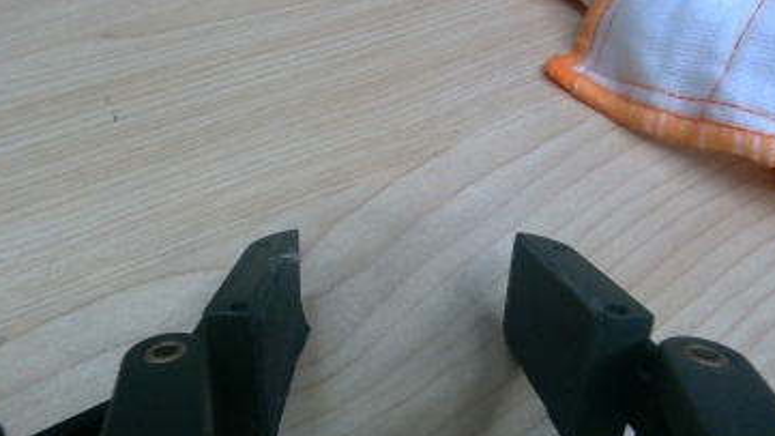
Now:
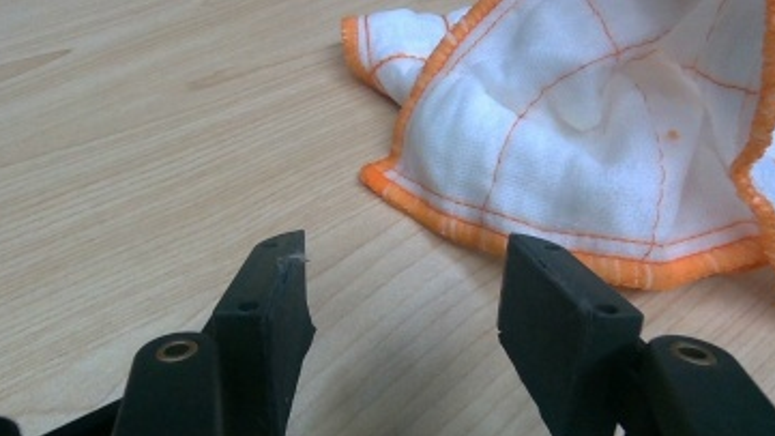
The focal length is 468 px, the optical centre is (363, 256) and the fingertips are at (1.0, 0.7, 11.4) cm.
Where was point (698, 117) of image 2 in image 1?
out of view
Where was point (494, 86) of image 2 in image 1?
out of view
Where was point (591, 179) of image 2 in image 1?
out of view
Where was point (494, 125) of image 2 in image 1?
[736, 5]
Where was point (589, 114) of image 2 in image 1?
out of view
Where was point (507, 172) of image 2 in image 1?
[746, 58]
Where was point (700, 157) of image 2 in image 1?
out of view
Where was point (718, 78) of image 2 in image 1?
out of view
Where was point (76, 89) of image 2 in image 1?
out of view
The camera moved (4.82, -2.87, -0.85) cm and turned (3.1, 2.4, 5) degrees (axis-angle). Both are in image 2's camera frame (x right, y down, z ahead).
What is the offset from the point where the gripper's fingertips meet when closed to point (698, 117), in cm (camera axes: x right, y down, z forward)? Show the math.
Same point in image 1: out of view, so can't triangulate
Estimated depth: about 12.7 cm
Right of the camera = (x - centre x) * depth / focal length = (698 - 363) * 12.7 / 468 = 9.1 cm
Down from the camera = (y - centre y) * depth / focal length = (117 - 256) * 12.7 / 468 = -3.8 cm
Offset = (right, down, depth) - fingertips = (9.1, -3.8, 12.7) - (1.0, 0.7, 11.4) = (8.1, -4.5, 1.3) cm
If I closed now, would that point be between the fingertips? no
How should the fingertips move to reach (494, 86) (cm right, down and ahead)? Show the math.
Same point in image 1: out of view, so can't triangulate
Estimated depth: about 14.5 cm
Right of the camera = (x - centre x) * depth / focal length = (494 - 363) * 14.5 / 468 = 4.1 cm
Down from the camera = (y - centre y) * depth / focal length = (86 - 256) * 14.5 / 468 = -5.3 cm
Offset = (right, down, depth) - fingertips = (4.1, -5.3, 14.5) - (1.0, 0.7, 11.4) = (3.1, -6.0, 3.1) cm
If I closed now, would that point be between the fingertips? no
